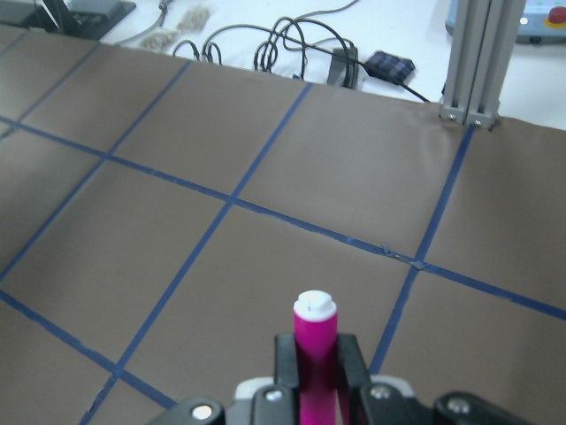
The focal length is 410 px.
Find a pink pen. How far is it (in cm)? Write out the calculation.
Position in the image: (315, 309)
Edges: (297, 357), (335, 357)
Size in pixels = 335 − 297 = 38 px
Actual size ≈ 1.3 cm
Distance = focal length × actual size / size in pixels = 410 × 1.3 / 38 = 14.0 cm
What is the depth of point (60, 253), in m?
0.550
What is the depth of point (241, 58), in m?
0.819
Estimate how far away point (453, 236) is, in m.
0.453
